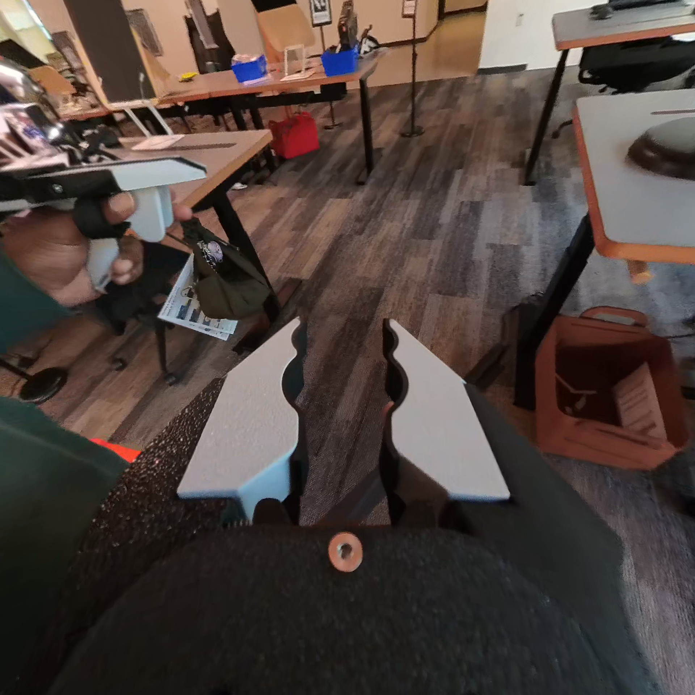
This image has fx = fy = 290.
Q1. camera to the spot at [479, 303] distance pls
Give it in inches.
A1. 59.6 in

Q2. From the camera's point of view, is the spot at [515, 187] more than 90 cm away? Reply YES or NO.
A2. YES

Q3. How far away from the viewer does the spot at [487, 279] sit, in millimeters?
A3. 1605 mm

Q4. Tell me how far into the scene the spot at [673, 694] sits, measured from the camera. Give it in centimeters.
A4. 68.7 cm

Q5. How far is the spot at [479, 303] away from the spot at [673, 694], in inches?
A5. 52.6 in

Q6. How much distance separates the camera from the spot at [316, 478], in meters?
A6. 1.112 m

